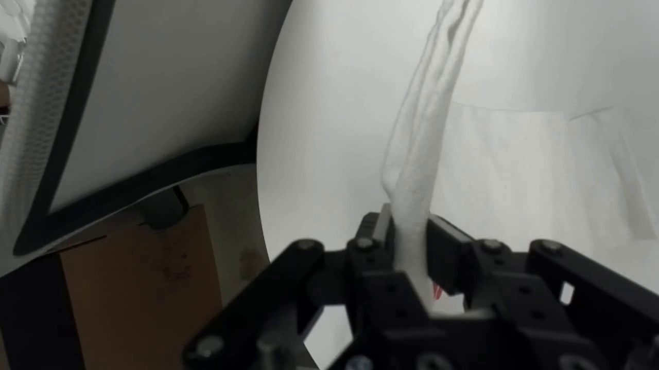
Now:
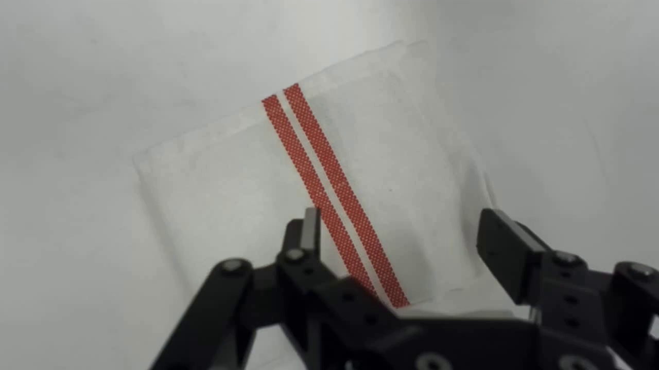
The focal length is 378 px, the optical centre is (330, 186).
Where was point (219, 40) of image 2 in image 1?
[501, 85]
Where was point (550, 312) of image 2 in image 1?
on the gripper
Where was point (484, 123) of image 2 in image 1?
out of view
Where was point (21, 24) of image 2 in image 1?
[370, 74]
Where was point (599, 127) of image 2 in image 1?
out of view
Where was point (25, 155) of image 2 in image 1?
[364, 150]
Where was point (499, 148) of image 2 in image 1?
out of view
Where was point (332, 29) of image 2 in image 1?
[580, 79]
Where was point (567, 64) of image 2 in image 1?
out of view
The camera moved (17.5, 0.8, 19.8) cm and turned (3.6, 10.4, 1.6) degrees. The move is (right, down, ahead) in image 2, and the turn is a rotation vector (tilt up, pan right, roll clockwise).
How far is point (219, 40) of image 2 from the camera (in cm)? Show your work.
Match in image 1: (501, 85)
Lens distortion: small
With the camera's turn undone = (501, 85) rotated by (-3.6, -10.4, -1.6) degrees = (420, 112)
Disparity in x = 420 - 219 = 201 px
Pixels from centre = 420 - 330 = 90 px
Depth = (focal length * move right - pixels from centre * move ahead) / disparity = (378 * 17.5 - 90 * 19.8) / 201 = (6615 - 1782) / 201 = 4833 / 201 = 24.0 cm
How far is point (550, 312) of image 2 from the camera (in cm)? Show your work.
Match in image 1: it moves with the camera, so can't triangulate
Estimated depth ≈ 8.5 cm
